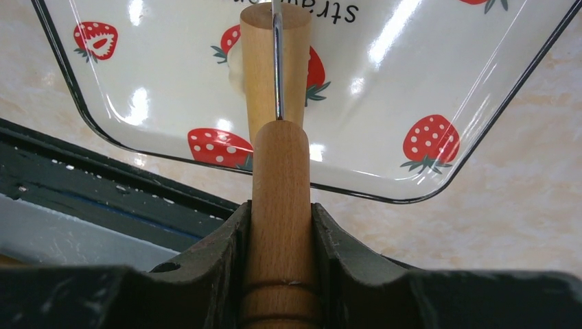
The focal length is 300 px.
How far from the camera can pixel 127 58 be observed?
0.250m

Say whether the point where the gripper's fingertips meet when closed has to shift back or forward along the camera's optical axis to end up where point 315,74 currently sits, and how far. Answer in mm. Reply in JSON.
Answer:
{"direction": "forward", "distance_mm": 88}

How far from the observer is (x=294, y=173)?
12.8cm

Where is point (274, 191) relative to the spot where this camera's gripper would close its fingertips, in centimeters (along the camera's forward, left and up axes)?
(-2.8, 0.3, 1.0)

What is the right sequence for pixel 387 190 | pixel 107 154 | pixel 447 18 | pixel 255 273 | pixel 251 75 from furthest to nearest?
pixel 107 154, pixel 387 190, pixel 447 18, pixel 251 75, pixel 255 273

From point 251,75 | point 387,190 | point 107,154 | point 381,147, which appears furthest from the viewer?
point 107,154

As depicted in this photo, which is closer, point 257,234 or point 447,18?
point 257,234

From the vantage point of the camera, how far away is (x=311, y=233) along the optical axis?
0.391 feet

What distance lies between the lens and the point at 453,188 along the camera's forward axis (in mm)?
301

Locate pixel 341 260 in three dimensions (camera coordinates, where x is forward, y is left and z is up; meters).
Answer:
(0.079, -0.013, -0.025)

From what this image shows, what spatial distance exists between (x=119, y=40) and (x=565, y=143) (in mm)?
382

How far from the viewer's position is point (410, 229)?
354mm

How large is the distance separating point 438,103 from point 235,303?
0.719 feet

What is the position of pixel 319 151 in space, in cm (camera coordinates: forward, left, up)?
(29.0, -2.7, 1.4)

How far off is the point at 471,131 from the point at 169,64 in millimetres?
262

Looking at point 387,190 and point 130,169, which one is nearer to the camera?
point 387,190

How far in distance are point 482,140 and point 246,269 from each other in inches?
9.64

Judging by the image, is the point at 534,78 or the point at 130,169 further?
the point at 130,169

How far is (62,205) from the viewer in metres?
0.419

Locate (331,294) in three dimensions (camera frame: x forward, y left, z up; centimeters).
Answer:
(9.2, -1.3, -4.0)

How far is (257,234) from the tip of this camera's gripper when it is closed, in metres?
0.037

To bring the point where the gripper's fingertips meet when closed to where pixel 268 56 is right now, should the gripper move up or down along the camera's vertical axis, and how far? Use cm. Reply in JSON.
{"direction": "up", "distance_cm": 8.0}

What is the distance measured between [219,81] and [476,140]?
22.9 centimetres

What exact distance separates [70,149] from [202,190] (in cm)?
16.3

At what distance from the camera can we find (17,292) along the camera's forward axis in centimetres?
3.2

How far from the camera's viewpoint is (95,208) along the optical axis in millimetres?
413

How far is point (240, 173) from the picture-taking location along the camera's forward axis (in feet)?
1.029
